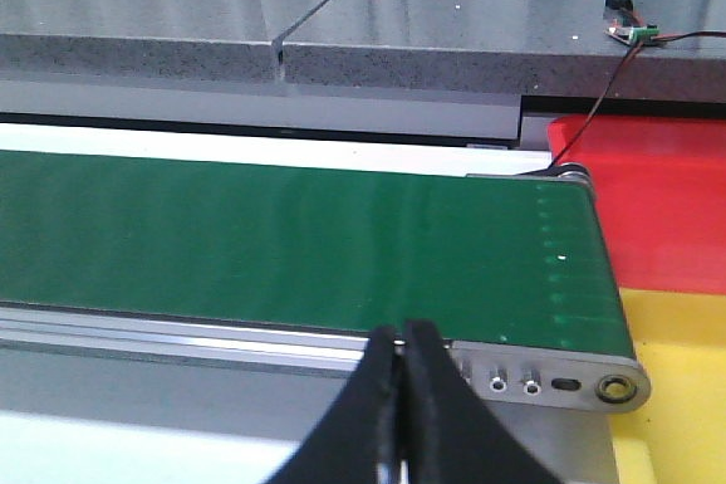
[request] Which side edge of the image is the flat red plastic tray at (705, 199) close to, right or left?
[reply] Right
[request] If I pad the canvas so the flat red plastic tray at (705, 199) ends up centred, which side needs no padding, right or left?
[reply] Left
